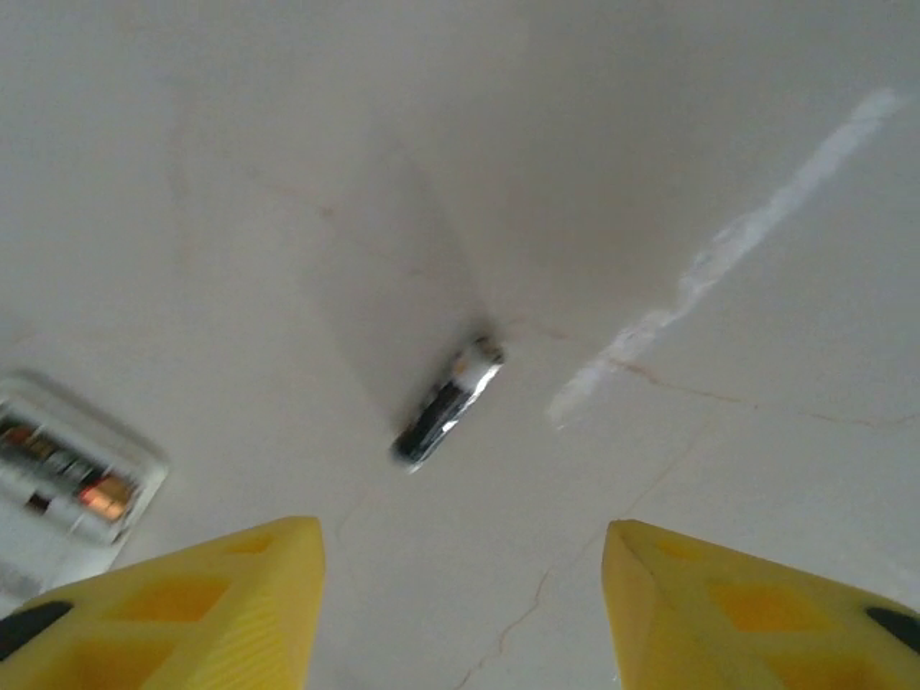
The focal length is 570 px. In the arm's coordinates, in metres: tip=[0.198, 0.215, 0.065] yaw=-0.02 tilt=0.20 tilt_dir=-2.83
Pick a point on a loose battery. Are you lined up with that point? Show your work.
Loose battery: pixel (449, 401)
Going straight down, the gripper lands at: (504, 383)
Error right in the image ≈ -0.012 m
Error up in the image ≈ -0.004 m
Image right, in the arm's axes = (cos(yaw), sin(yaw)) = (cos(-0.02), sin(-0.02)) = (1.000, -0.020)
Image up, in the arm's axes = (-sin(yaw), cos(yaw)) = (0.020, 1.000)
Move = error right * image right + error up * image up = -0.012 * (1.000, -0.020) + (-0.004) * (0.020, 1.000) = (-0.012, -0.004) m
Target = tip + move = (0.198, 0.215) + (-0.012, -0.004) = (0.186, 0.211) m
Distance to move = sqrt((-0.012)^2 + (-0.004)^2) = 0.013 m
Lined up (within 0.02 m)? 0.013 < 0.02, so yes
